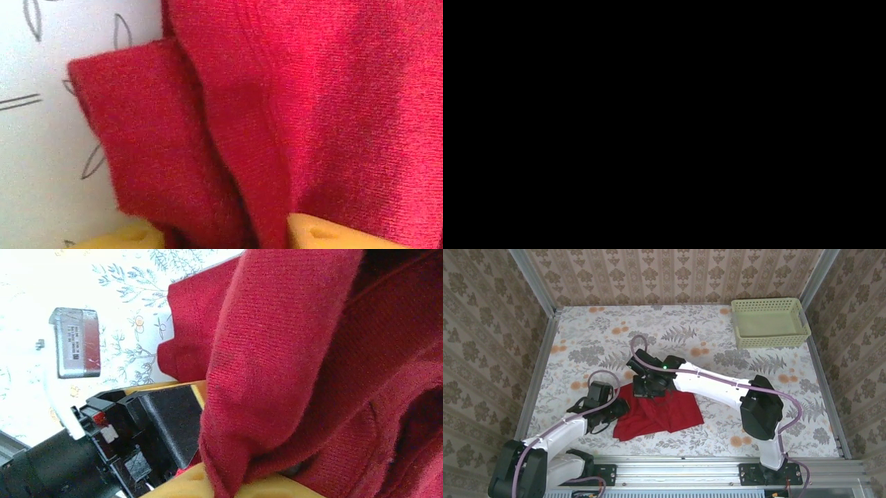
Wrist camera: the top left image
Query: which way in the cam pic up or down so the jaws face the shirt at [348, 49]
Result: Up
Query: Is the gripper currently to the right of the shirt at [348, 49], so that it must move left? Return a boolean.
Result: False
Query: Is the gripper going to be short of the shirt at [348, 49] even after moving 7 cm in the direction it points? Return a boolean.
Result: False
